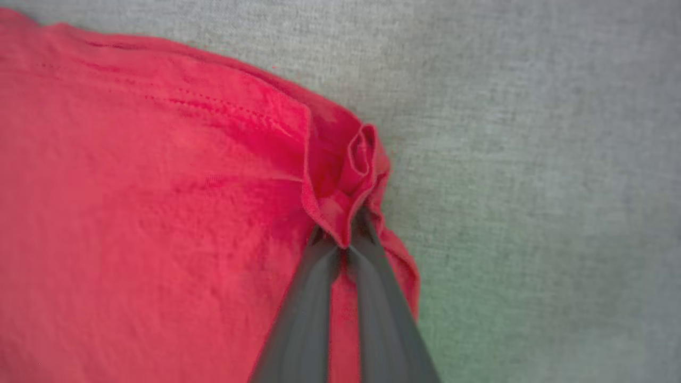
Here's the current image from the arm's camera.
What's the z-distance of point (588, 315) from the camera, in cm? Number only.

9.5

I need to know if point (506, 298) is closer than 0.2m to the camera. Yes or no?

yes

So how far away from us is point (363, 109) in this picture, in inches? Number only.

3.9

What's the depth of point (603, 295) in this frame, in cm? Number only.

9.2

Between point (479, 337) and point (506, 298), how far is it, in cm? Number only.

1.9

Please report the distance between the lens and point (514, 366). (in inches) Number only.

3.9

